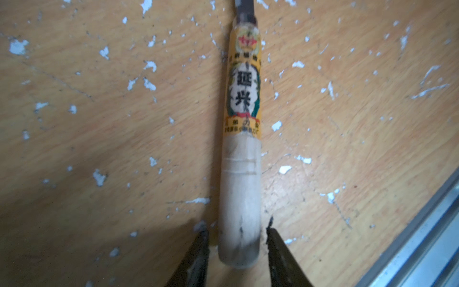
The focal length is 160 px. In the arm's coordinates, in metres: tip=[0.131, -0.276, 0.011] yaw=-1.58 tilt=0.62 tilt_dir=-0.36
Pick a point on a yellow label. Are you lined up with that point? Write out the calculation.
Yellow label: at (241, 120)
Spot straight below the gripper: (235, 236)
Gap right in the image ≈ 0.001 m
Gap up in the image ≈ 0.063 m
Image right, in the arm's axes = (cos(yaw), sin(yaw)) = (cos(-1.58), sin(-1.58)) = (-0.009, -1.000)
Image up, in the arm's axes = (-sin(yaw), cos(yaw)) = (1.000, -0.009)
Move = gap right * image right + gap up * image up = 0.001 * (-0.009, -1.000) + 0.063 * (1.000, -0.009) = (0.063, -0.002) m
New position = tip + move = (0.131, -0.276) + (0.063, -0.002) = (0.194, -0.278) m
Distance to move = sqrt(0.063^2 + (-0.002)^2) = 0.063 m
Lined up (within 0.02 m)? 0.063 >= 0.02, so no
